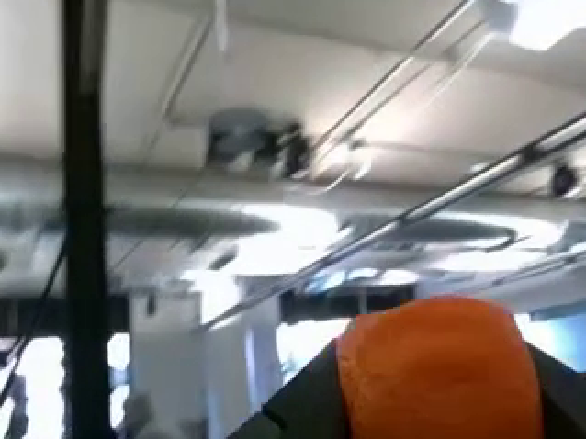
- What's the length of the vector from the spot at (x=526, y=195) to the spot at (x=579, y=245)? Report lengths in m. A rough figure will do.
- Approximately 0.7 m
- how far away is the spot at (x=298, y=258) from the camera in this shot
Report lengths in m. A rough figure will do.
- Approximately 4.5 m
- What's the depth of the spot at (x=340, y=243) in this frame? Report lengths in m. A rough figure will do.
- Approximately 4.3 m
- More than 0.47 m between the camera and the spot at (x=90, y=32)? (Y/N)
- Y
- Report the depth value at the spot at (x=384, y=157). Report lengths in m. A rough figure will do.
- Approximately 3.7 m
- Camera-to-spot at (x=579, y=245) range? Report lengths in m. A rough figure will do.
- Approximately 4.3 m
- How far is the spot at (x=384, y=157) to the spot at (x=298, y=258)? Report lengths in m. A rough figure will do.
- Approximately 1.2 m
